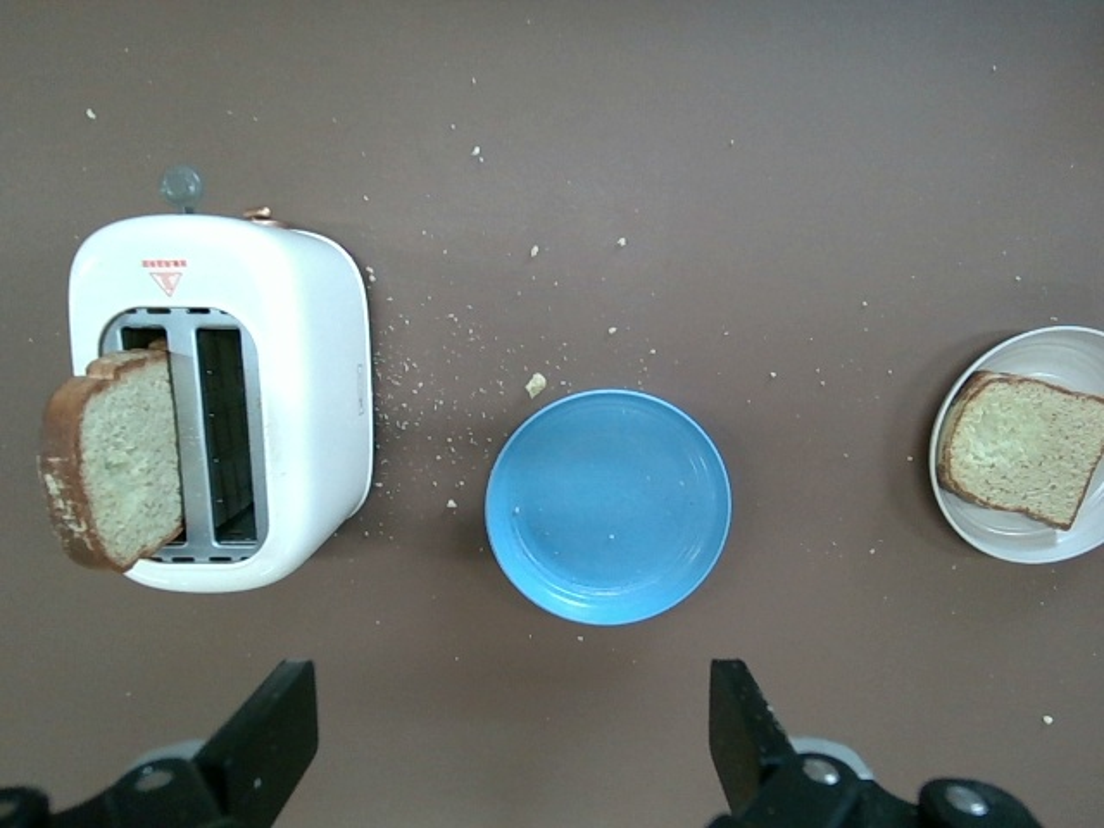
Can I get the width of the blue plate? Tell me briefly.
Somewhere near 7.8 inches.
As seen in the photo, which lies farther from the camera: the blue plate or the slice at pixel 109,461? Tell me briefly.
The blue plate is deeper.
